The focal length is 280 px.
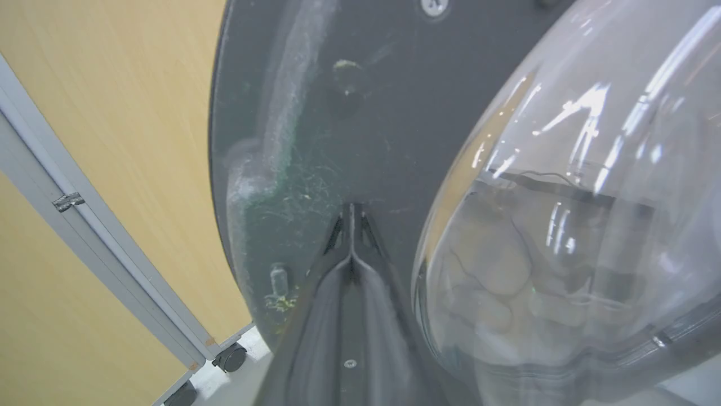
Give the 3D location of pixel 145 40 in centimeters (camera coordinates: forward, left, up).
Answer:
(37.0, 29.5, 21.9)

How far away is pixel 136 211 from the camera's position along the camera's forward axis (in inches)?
17.34

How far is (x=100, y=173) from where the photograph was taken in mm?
395

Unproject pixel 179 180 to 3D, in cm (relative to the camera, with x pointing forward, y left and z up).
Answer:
(46.5, 30.2, 2.9)

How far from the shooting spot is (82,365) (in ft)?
1.515

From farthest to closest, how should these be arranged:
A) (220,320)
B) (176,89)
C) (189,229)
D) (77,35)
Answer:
(220,320) > (189,229) > (176,89) > (77,35)

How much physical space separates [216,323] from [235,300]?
0.201ft

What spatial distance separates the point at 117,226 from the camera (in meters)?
0.432

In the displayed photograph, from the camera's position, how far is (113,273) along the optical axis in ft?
1.475

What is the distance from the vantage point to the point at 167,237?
1.588ft

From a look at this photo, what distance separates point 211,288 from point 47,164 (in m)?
0.344

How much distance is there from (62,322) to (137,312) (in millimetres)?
106

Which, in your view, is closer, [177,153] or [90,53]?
[90,53]

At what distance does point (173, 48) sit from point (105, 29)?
7.9 centimetres

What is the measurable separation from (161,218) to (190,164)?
0.105 meters

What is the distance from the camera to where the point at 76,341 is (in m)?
0.445

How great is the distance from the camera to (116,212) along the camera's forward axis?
16.69 inches

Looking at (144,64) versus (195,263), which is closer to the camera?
(144,64)

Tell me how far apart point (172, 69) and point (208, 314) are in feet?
1.589

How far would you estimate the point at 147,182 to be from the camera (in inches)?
17.17

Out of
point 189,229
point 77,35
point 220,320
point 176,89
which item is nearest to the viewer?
point 77,35

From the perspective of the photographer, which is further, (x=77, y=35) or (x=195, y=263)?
(x=195, y=263)

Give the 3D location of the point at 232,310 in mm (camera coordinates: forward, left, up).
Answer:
(625, 283, -259)
